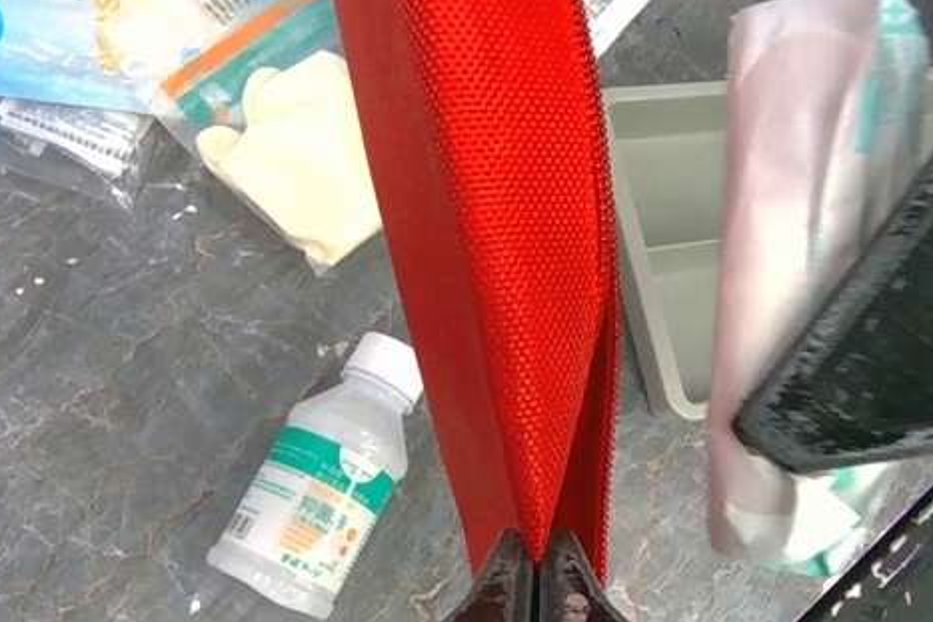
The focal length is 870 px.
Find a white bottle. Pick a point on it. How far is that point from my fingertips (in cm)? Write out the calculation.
Where the fingertips would meet: pixel (537, 543), depth ~ 14.9 cm
White bottle: pixel (320, 491), depth ~ 28.7 cm
Forward = object depth - fingertip depth = 28.7 - 14.9 = 13.8 cm
Right of the fingertips ~ -7.4 cm
Down from the fingertips ~ 0.0 cm
Straight-line distance = sqrt(forward**2 + right**2 + down**2) = sqrt(13.8**2 + (-7.4)**2 + 0.0**2) = 15.7 cm
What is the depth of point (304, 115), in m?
0.34
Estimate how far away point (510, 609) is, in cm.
10.2
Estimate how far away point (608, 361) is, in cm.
13.5
